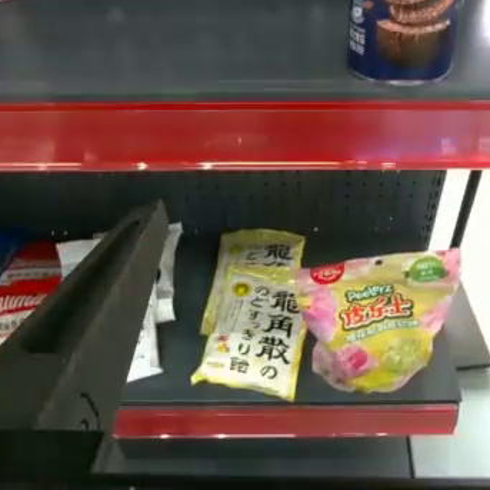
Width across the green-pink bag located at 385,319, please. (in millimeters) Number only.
156
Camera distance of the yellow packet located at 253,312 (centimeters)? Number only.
65.4
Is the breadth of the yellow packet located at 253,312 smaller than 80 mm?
no
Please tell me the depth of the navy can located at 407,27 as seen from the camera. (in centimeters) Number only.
25.5
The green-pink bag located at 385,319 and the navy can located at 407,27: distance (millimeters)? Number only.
349
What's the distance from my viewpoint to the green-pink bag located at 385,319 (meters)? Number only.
0.533
